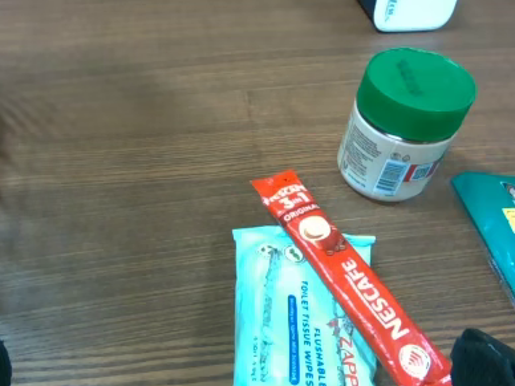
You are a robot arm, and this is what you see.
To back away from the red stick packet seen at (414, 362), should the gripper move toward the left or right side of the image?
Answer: left
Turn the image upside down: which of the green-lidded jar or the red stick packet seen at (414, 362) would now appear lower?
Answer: the green-lidded jar
